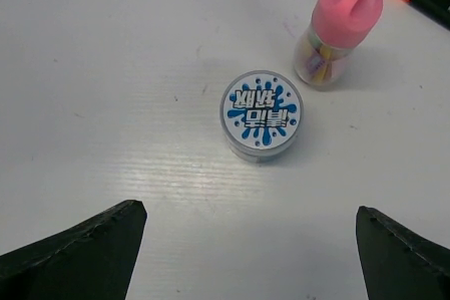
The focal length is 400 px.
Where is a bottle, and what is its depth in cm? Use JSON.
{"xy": [349, 6], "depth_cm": 24.1}
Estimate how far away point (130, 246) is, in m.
0.14
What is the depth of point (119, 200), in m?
0.35
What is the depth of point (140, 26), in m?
0.37
